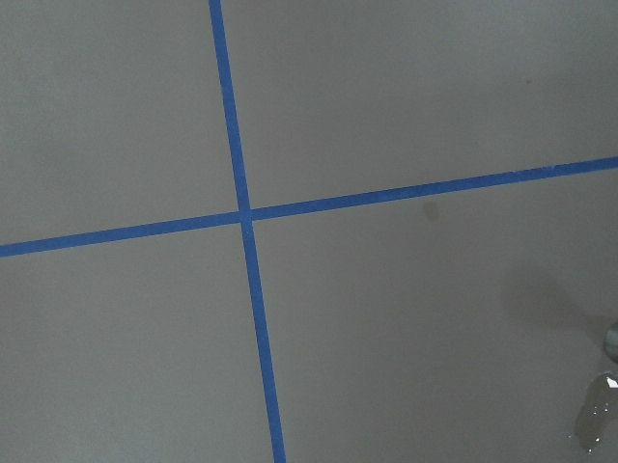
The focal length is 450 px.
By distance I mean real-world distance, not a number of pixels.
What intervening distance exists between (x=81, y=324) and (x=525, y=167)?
40.5 cm

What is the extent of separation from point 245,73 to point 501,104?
0.729 ft

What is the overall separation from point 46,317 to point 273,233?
207mm

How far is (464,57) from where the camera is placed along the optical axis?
387 mm

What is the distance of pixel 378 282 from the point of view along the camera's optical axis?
38.8 centimetres

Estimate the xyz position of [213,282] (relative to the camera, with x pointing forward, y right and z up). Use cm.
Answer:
(38.6, -8.2, -4.1)

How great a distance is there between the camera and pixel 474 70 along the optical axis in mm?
387

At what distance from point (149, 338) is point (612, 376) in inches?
15.87

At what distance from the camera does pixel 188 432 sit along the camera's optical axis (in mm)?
385

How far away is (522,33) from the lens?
0.388 metres

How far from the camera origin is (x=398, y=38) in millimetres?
387

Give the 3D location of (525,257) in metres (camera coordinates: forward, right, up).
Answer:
(0.388, 0.187, -0.020)

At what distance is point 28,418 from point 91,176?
21.5cm

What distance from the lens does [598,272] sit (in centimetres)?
38.9

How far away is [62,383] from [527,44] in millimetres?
496

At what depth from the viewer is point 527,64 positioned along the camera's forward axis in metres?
0.388

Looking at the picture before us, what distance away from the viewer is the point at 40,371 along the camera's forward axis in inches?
15.11

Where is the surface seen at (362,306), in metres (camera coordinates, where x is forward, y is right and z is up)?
(0.388, 0.046, -0.063)
